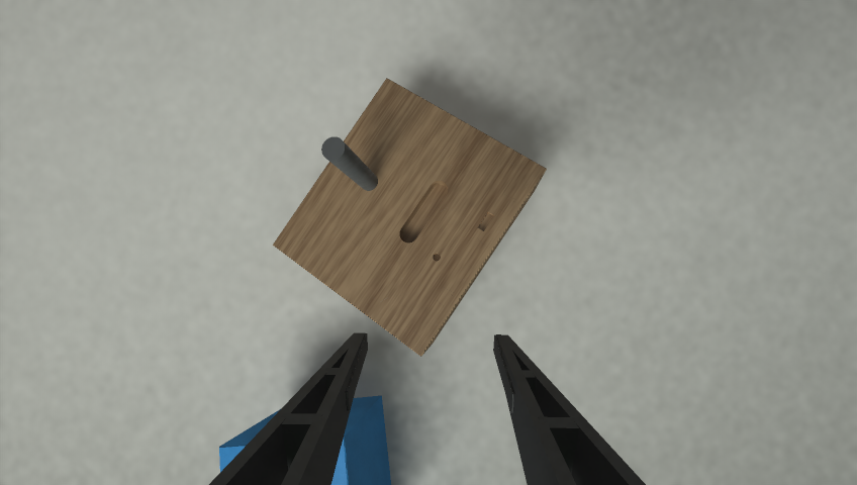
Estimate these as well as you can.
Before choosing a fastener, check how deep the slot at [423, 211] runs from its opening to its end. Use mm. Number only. 9
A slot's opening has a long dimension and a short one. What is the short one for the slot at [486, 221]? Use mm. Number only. 4
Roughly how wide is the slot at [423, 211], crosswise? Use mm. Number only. 11
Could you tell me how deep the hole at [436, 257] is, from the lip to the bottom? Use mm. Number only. 3
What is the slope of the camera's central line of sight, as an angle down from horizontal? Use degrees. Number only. 79
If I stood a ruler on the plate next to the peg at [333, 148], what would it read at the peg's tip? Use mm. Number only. 53
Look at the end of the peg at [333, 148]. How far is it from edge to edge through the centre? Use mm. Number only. 12
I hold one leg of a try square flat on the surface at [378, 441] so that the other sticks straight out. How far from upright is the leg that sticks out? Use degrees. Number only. 90
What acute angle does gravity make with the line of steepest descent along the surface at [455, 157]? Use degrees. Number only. 90
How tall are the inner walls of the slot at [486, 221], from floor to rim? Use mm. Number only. 3
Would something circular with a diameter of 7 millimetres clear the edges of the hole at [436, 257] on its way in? No
